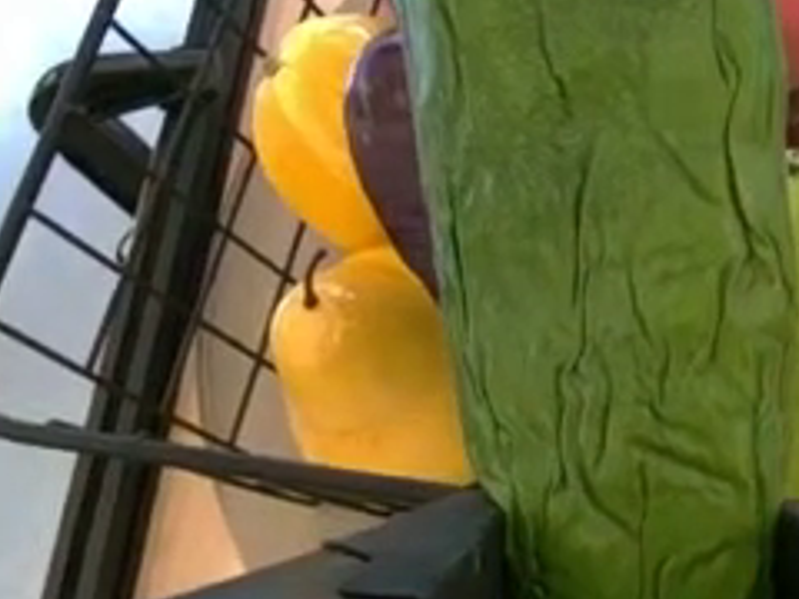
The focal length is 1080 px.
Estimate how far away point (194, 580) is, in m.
0.36
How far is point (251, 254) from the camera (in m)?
0.40
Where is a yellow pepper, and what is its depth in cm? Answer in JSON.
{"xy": [367, 364], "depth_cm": 27.7}
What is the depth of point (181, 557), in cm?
36.5
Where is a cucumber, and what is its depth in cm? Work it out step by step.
Position in the image: (604, 257)
Endpoints: (441, 290), (791, 223)
Apparent span = √((791 − 441)² + (290 − 223)²) = 356 px
Actual span ≈ 3.5 cm
Depth = focal length × actual span / apparent span = 1080 × 3.5 / 356 = 10.6 cm
